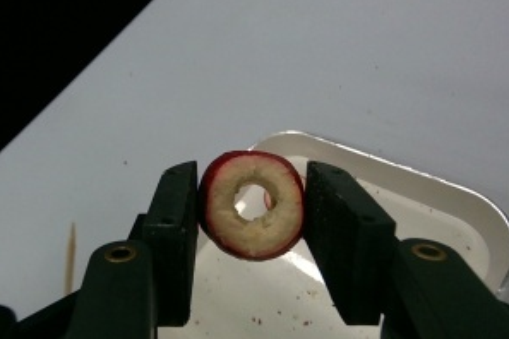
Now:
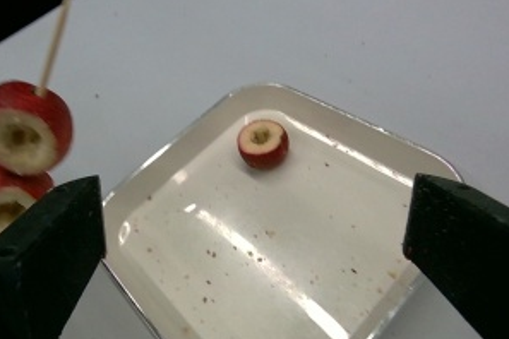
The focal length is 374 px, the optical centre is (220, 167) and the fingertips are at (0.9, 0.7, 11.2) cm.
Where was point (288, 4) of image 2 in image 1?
[293, 37]
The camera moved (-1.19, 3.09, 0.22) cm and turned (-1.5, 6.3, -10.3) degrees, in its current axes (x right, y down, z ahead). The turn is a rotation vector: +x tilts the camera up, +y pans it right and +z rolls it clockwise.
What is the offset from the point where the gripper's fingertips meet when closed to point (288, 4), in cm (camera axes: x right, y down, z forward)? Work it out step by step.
In image 1: (293, 37)
Lens distortion: small
Without the rotation = (293, 37) rotated by (1.5, -6.3, 10.3) degrees = (274, 40)
Shift in y = 40 - 4 = 36 px
Pixels from centre = 40 - 167 = -127 px
Depth = (focal length * move down - pixels from centre * move ahead) / shift = (374 * 3.09 - (-127) * 0.22) / 36 = (1155.66 - (-27.94)) / 36 = 1183.6 / 36 = 32.9 cm
Right of the camera: about 6.1 cm
Down from the camera: about -14.5 cm
Offset = (right, down, depth) - fingertips = (6.1, -14.5, 32.9) - (0.9, 0.7, 11.2) = (5.2, -15.2, 21.7) cm
Between the fingers? no
